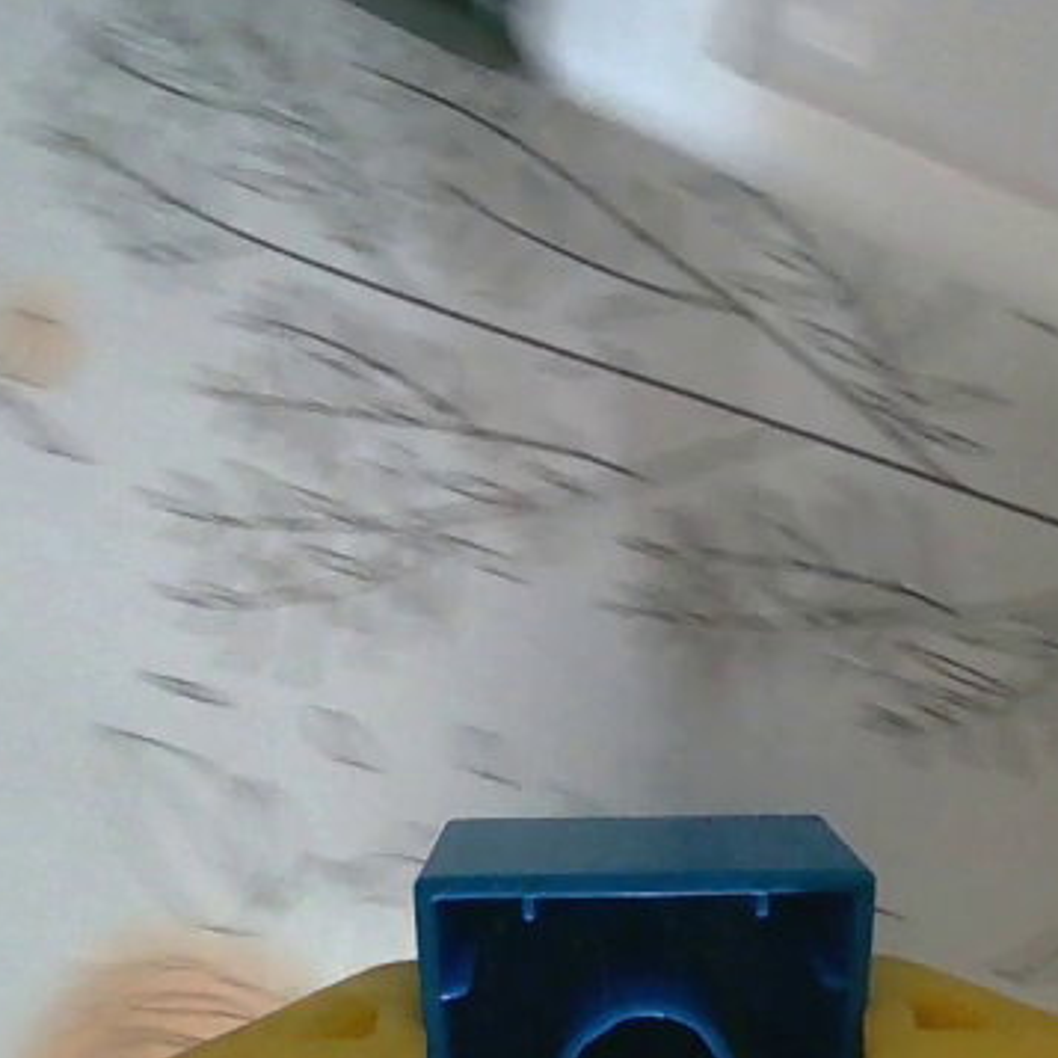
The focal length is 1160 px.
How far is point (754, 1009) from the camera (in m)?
0.083
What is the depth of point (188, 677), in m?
0.124
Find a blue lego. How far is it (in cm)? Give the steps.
Pixel: (638, 982)
Edge pixels: (428, 1055), (860, 1055)
Span in pixels = 860 − 428 = 432 px
Actual span ≈ 3.0 cm
Distance from the camera = focal length × actual span ÷ span in pixels = 1160 × 3.0 ÷ 432 = 8.1 cm
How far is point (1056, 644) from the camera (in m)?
0.108
